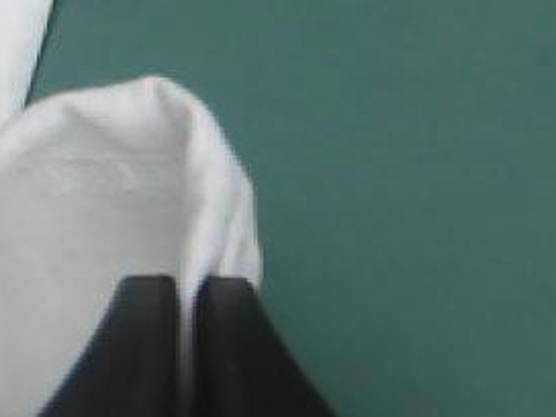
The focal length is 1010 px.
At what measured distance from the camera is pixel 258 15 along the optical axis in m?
0.217

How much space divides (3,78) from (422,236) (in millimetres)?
94

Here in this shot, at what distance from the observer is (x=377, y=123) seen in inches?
8.57

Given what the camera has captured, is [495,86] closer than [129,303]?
No

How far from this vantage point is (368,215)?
0.216 m

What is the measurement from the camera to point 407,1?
0.221 metres

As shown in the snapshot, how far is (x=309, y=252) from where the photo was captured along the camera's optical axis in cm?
21.4

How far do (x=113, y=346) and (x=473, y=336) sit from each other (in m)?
0.129

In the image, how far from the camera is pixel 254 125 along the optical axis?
215 mm

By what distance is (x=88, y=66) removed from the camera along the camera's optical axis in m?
0.212

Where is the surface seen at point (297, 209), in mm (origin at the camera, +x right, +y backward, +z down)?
(4, -214, 0)

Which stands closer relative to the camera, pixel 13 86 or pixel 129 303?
pixel 129 303

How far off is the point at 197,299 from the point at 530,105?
13.0 cm

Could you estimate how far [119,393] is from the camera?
0.301ft

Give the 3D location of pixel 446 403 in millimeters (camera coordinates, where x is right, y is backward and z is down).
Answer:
(33, -214, 38)

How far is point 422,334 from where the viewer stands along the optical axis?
0.705 feet

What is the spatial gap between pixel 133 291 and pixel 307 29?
0.117m

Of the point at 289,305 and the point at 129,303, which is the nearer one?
the point at 129,303

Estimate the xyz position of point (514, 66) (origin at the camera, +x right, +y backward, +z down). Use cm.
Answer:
(5.1, -22.2, -3.1)

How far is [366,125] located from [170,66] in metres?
0.044

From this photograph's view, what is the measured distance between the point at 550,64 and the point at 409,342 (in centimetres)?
6.7
